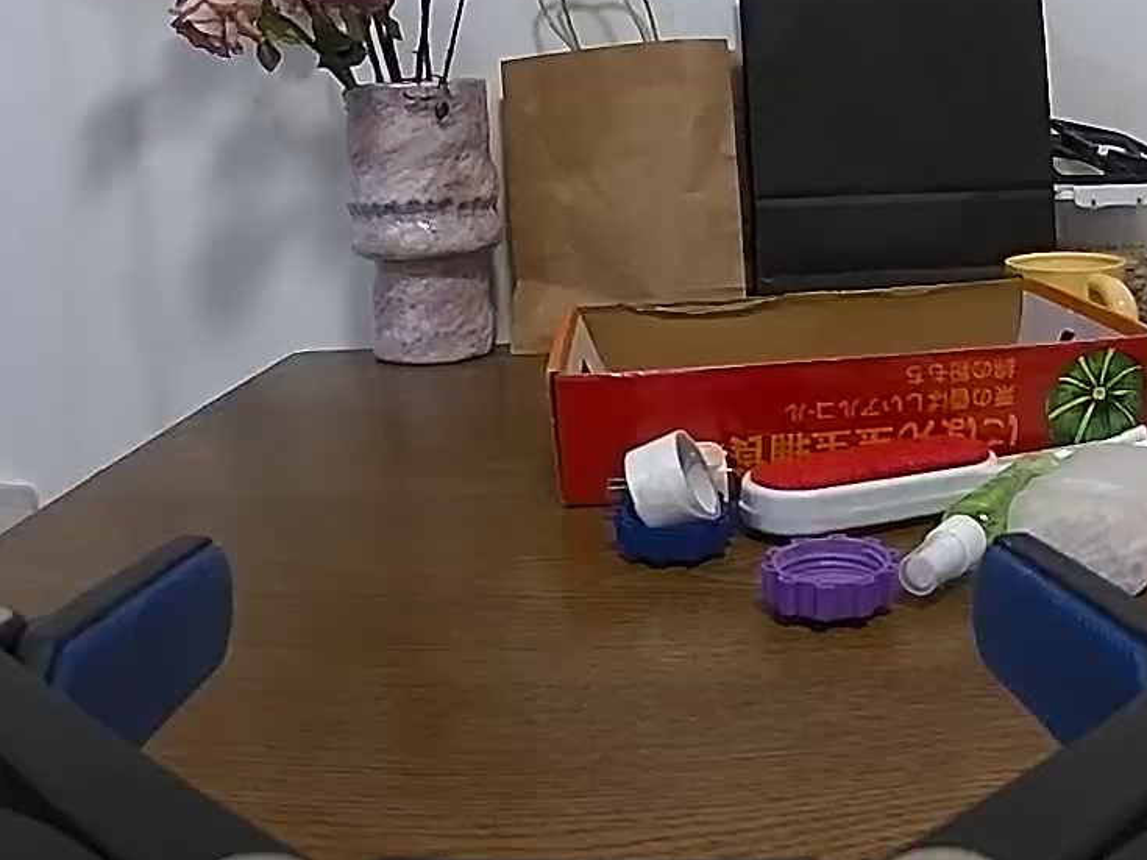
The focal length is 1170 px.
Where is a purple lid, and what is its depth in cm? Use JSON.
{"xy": [824, 579], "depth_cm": 42.5}
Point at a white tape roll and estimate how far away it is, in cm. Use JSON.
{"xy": [668, 481], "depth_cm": 49.1}
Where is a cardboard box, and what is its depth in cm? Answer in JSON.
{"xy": [788, 375], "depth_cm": 57.6}
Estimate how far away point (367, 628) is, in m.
0.45
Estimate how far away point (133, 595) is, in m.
0.11
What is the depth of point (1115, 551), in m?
0.42
